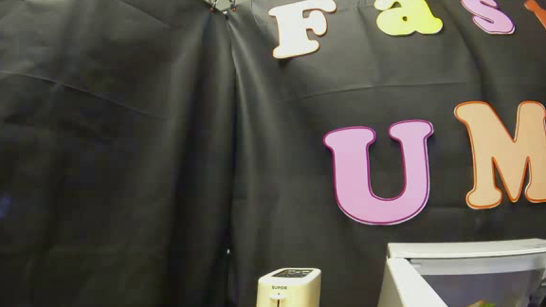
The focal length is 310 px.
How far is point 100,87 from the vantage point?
561 mm

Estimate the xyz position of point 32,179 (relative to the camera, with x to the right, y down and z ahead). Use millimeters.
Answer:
(-397, 38, 389)

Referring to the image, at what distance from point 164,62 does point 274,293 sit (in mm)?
719

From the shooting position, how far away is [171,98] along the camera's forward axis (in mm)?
762

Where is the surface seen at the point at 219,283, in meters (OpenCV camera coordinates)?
(-0.142, 0.441, 0.822)

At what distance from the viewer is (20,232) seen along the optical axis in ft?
1.138

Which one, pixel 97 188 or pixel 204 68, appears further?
pixel 204 68

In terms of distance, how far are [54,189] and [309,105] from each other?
0.757 meters

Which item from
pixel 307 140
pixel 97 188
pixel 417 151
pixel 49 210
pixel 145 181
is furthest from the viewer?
pixel 307 140

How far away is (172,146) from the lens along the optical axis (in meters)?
0.727

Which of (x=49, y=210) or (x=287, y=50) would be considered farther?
(x=287, y=50)

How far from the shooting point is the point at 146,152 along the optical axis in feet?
2.126

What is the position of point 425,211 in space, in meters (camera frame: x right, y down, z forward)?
(0.411, 0.146, 0.714)

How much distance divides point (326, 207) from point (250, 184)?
26.3cm

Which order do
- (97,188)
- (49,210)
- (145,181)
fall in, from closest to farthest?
(49,210)
(97,188)
(145,181)

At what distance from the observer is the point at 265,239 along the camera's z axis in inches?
35.15

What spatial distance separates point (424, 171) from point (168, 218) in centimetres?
66.7

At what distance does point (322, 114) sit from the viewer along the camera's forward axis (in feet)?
3.007

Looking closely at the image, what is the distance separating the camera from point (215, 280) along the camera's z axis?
808 millimetres

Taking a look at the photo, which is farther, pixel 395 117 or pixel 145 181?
pixel 395 117

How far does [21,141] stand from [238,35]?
991 millimetres

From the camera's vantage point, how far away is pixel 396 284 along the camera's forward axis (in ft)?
1.019

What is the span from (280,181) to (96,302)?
2.100 ft
